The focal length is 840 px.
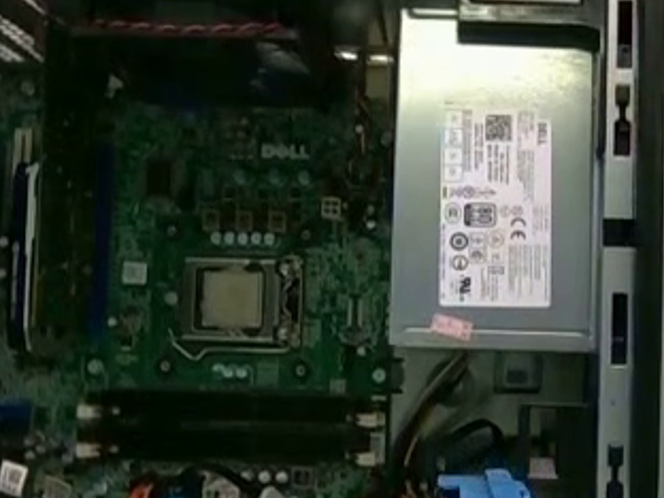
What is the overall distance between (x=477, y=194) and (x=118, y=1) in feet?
0.528

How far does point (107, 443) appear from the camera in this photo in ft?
1.526

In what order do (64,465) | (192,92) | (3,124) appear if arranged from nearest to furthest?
(192,92)
(64,465)
(3,124)

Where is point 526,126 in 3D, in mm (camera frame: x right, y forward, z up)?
(75, 325, 47)

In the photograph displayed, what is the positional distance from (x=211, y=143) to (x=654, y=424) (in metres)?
0.295

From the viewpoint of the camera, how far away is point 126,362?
477 millimetres

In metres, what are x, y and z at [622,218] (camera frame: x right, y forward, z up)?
(0.108, 0.305, 0.012)

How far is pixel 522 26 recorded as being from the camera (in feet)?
1.083

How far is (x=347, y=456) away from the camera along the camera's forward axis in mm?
447

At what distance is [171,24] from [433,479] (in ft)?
0.837

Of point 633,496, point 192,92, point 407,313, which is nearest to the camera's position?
point 633,496

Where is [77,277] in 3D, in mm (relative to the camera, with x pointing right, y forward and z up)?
(-129, 456, -16)

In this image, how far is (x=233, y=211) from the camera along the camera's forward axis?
1.576 ft

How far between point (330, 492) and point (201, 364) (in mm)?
99

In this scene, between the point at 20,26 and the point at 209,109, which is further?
the point at 209,109

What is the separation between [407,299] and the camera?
32.1 cm

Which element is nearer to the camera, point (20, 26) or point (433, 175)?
point (433, 175)

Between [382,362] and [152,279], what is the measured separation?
134 millimetres

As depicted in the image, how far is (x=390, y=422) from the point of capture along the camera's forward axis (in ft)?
1.499

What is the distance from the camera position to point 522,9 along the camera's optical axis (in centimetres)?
32.2

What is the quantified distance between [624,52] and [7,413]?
36.7 centimetres

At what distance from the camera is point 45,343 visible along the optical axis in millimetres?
432
